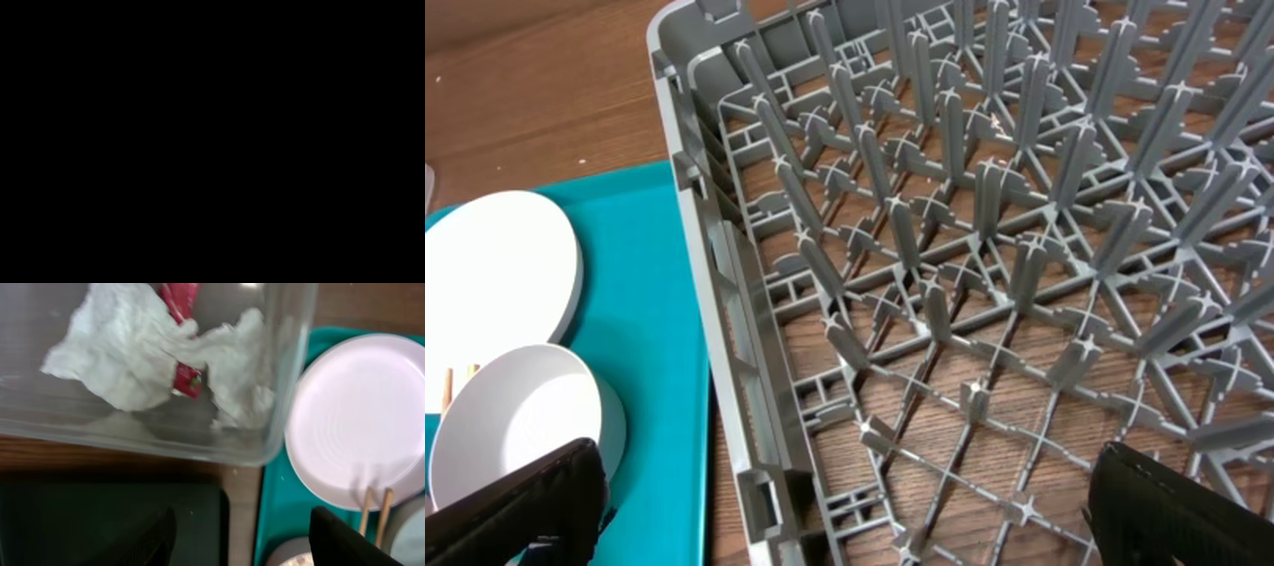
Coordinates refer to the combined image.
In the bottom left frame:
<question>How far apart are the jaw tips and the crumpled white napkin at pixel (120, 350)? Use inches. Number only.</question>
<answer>7.4</answer>
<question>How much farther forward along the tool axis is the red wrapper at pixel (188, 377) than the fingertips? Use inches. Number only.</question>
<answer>6.3</answer>
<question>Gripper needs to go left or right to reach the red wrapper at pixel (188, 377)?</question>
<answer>left</answer>
